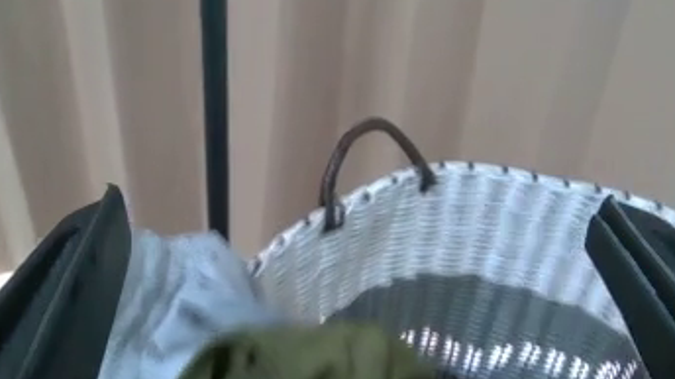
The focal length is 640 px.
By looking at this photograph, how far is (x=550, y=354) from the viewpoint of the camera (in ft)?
2.371

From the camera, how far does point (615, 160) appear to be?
0.902 metres

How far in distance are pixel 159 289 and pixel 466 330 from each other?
0.449 m

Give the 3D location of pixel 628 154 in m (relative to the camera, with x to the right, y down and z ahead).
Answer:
(0.401, -0.047, 0.894)

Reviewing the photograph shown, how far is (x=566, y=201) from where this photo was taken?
0.680 metres

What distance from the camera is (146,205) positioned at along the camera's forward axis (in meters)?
0.983

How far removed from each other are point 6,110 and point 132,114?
0.167 metres

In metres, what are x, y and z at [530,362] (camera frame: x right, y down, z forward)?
(0.227, 0.203, 0.739)

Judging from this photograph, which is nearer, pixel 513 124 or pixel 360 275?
pixel 360 275

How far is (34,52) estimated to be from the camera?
0.842 meters

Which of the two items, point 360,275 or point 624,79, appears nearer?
point 360,275

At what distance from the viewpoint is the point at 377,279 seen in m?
0.683

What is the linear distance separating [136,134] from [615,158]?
0.676 meters

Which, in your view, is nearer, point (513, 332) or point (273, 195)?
point (513, 332)

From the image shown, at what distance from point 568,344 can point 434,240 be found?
0.194m

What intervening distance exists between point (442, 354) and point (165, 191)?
484 millimetres

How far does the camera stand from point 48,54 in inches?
33.57

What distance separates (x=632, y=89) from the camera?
857 millimetres

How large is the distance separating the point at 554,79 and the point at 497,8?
0.468ft

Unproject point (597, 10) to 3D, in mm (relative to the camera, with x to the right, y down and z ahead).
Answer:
(333, -227, 845)

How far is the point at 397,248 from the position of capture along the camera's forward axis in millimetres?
674
